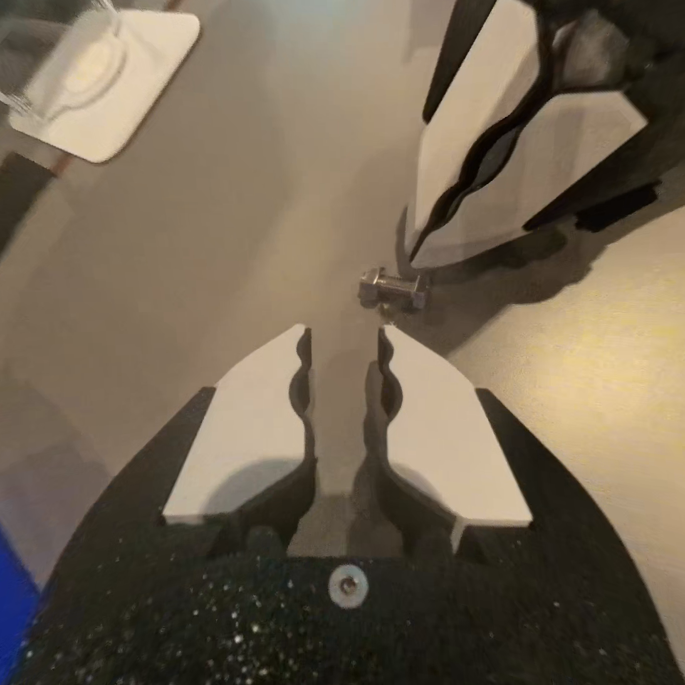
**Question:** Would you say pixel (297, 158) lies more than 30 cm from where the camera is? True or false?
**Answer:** False.

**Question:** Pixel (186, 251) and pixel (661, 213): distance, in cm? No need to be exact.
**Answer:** 27

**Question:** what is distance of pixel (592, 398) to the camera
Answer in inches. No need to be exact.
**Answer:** 6

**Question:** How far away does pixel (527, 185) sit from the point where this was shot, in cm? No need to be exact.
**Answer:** 12

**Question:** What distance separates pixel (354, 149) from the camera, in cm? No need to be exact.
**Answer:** 22

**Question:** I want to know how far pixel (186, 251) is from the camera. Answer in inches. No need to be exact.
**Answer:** 10

